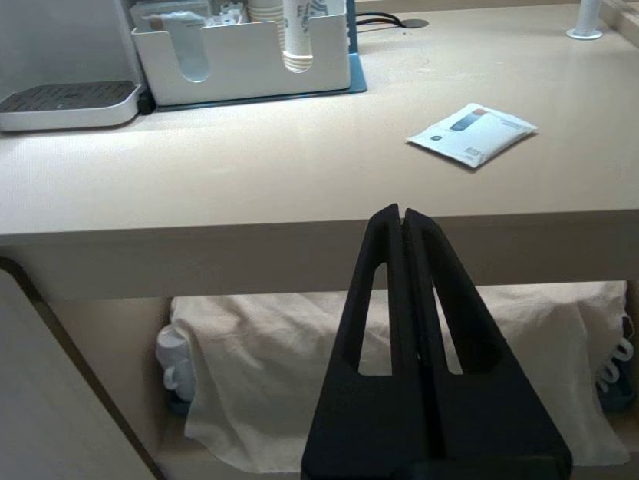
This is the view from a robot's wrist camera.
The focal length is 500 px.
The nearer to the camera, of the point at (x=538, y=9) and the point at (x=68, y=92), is the point at (x=68, y=92).
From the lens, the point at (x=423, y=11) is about 97 centimeters away.
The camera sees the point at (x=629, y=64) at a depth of 70 centimeters.
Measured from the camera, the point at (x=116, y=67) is 74 centimeters away.
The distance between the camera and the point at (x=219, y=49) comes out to 67 centimeters.
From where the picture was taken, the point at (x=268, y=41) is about 67 centimeters away.
